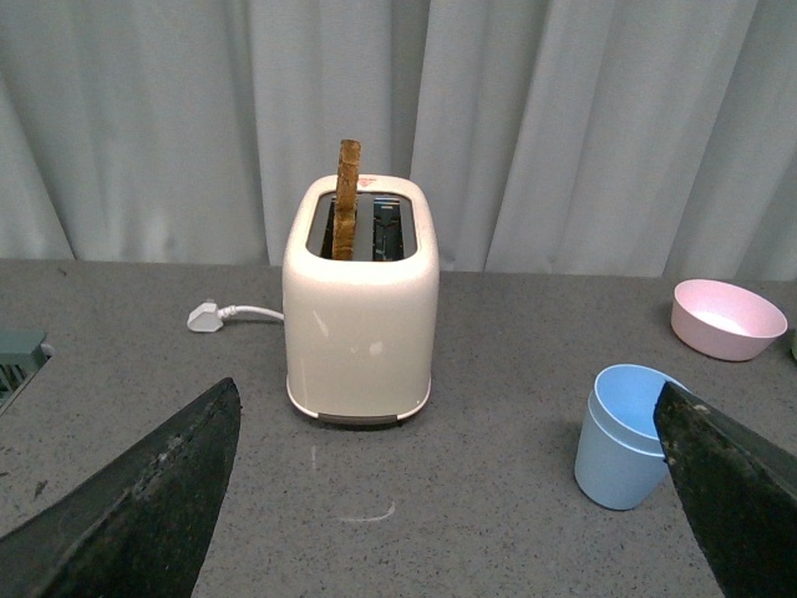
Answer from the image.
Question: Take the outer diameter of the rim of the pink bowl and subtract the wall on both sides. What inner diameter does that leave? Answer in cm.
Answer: 11.0

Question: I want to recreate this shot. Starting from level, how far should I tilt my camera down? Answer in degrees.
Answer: 33

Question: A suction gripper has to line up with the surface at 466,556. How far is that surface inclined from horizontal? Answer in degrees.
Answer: 0

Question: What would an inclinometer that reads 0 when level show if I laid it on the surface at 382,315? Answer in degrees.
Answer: 87

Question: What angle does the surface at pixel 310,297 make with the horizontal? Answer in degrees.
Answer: 81

